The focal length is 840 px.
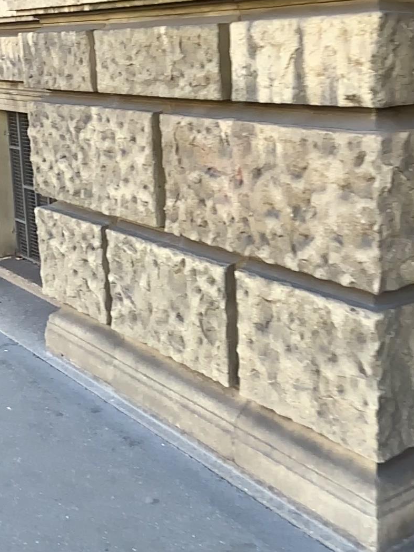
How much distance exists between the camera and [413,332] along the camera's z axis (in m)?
2.50

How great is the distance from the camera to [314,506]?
2.69 metres

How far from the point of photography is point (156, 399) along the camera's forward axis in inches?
134

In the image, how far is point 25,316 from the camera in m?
4.90

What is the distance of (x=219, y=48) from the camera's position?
2.65 metres

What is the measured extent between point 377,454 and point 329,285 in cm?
52

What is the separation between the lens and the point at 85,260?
12.3ft

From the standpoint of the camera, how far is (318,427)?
2614 mm

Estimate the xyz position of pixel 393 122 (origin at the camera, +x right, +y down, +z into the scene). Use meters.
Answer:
(0.53, -0.43, 2.34)

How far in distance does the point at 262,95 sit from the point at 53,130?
145 centimetres

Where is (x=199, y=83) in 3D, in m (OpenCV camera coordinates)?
(-0.03, -0.65, 2.78)

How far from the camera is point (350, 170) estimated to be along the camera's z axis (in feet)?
7.45

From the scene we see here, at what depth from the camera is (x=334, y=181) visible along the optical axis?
2.33m

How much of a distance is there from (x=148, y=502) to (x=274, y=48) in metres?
1.55

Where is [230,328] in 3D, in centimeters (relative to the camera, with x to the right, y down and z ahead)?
(8, 18, 290)
